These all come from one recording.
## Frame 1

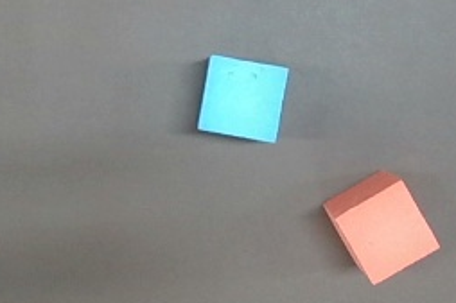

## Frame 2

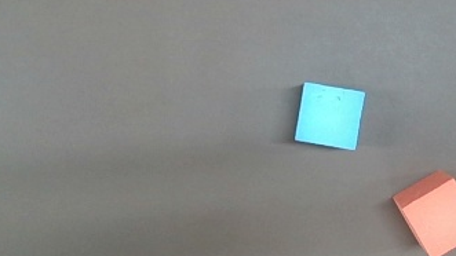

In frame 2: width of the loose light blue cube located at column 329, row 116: 6.3 cm
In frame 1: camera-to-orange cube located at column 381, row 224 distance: 53.9 cm
